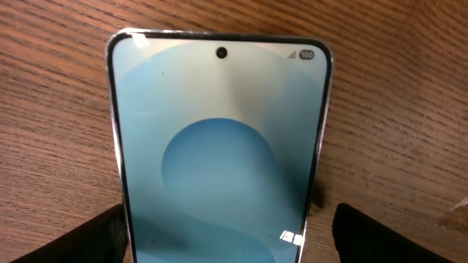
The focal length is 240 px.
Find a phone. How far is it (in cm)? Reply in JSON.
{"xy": [220, 94], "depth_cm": 7.4}
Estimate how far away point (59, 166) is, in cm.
9.0
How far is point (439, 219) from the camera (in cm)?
11.0
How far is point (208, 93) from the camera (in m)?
0.073
